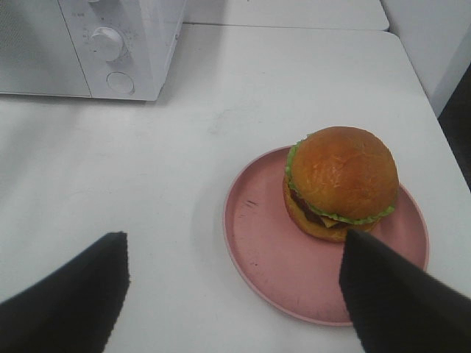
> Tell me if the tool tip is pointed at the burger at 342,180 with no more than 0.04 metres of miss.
no
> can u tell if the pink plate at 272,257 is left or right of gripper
right
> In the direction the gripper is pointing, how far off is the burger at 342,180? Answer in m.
approximately 0.183 metres
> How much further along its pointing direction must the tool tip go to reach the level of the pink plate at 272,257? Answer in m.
approximately 0.210 metres
